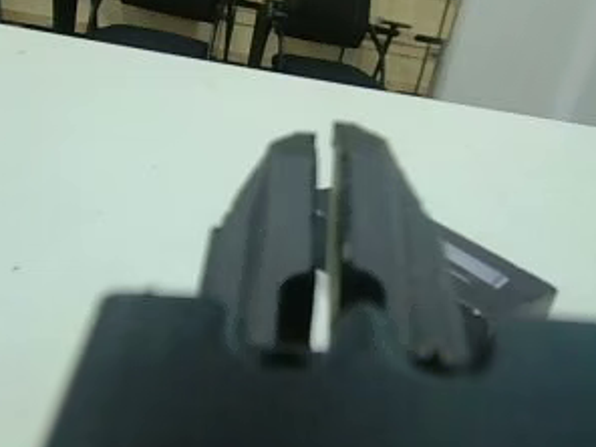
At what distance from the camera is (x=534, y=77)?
272.1cm

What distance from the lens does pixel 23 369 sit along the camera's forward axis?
0.185 metres

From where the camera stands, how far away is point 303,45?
2.729m

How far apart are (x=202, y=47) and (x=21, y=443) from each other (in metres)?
2.489

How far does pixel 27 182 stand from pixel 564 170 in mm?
441

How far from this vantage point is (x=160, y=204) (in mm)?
311

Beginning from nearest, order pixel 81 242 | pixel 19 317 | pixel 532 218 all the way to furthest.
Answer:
pixel 19 317 → pixel 81 242 → pixel 532 218

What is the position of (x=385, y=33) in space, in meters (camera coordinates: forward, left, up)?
(2.837, -0.427, 0.928)

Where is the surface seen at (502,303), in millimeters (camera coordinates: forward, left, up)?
(224, -78, -30)

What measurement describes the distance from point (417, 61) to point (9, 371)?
3.031 metres

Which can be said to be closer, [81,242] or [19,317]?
[19,317]

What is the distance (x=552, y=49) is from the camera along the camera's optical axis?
2.669 meters

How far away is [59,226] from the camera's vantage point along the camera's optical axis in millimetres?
270

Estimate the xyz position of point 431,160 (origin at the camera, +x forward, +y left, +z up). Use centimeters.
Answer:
(47.8, -10.9, 5.2)

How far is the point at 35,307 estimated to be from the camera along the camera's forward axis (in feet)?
0.702

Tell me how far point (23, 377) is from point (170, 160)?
207 mm

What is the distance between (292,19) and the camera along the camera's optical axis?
2.616 meters

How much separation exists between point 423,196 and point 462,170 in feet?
0.292

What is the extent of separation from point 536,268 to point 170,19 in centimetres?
266.9

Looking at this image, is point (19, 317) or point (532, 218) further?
point (532, 218)

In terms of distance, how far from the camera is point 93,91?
1.592ft

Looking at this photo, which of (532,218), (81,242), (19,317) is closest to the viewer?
(19,317)
